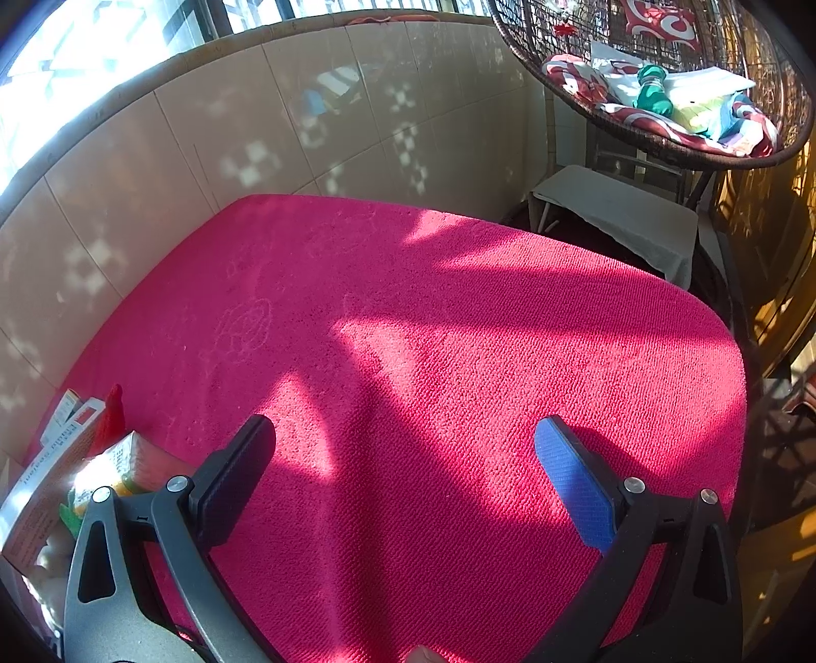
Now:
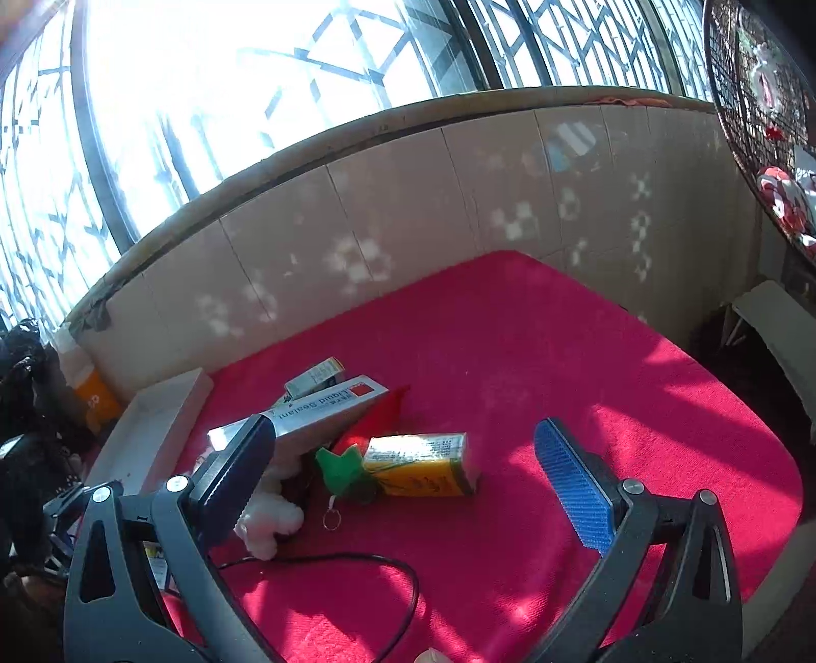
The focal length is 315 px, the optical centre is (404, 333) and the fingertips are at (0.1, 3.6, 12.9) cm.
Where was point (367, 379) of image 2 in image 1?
[92, 401]
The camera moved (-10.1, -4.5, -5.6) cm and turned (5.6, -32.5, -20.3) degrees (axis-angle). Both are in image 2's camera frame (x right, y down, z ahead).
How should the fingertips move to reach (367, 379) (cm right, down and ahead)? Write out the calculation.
Match in image 1: (92, 401)
Lens distortion: too large to triangulate
Depth by eye ≈ 32.6 cm
Right of the camera ≈ -3.9 cm
Down from the camera ≈ 4.9 cm
From the fingertips = (right, down, depth) - fingertips = (-3.9, 4.9, 32.6) - (0.1, 3.6, 12.9) = (-4.0, 1.3, 19.7) cm
Between the fingers? no
